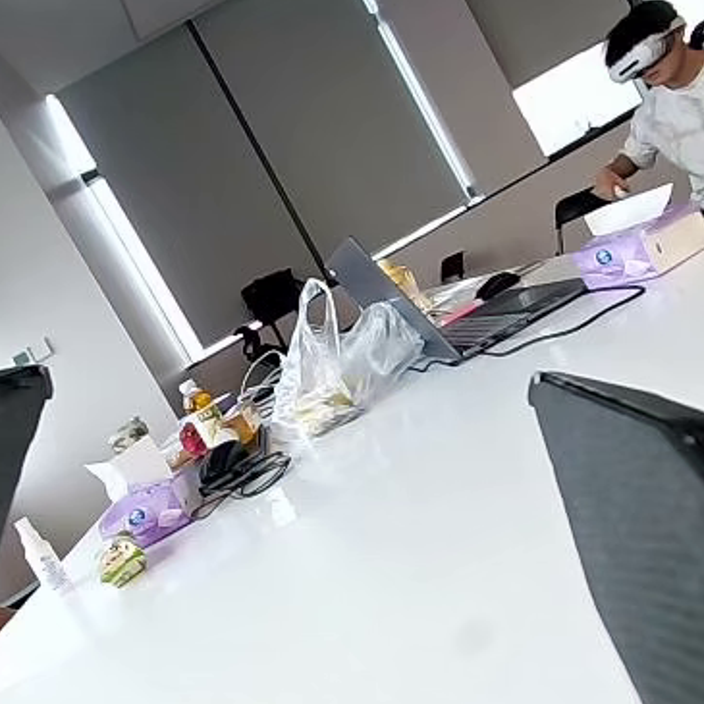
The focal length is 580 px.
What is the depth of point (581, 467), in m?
0.08
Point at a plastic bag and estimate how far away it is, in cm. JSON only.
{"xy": [334, 375], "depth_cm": 89.8}
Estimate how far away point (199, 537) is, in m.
0.74
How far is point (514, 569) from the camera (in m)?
0.33
